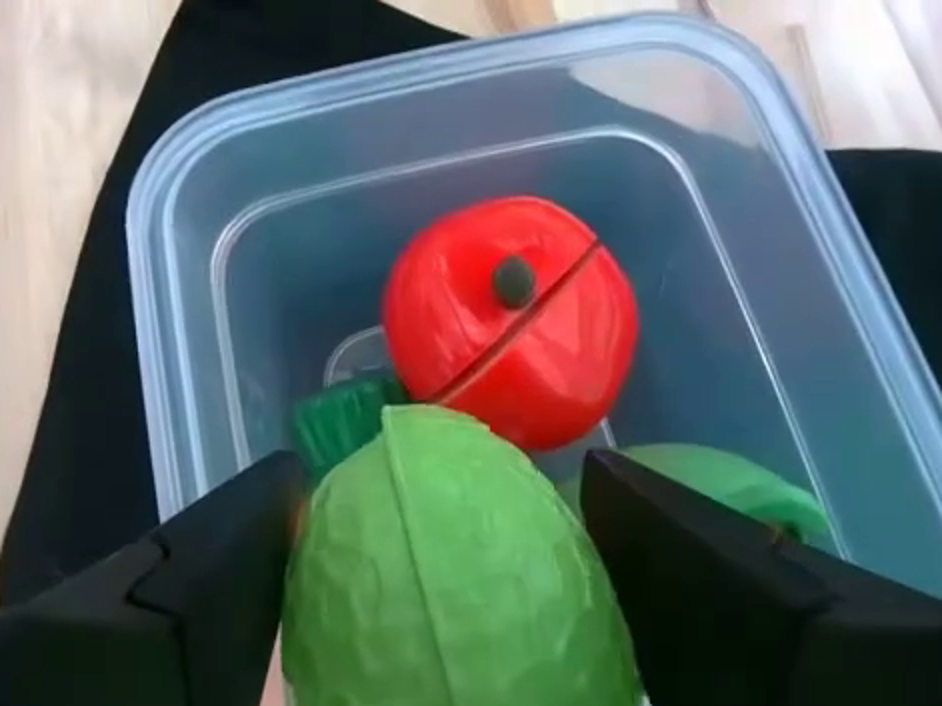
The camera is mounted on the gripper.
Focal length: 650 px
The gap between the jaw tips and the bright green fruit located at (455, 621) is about 39 mm.
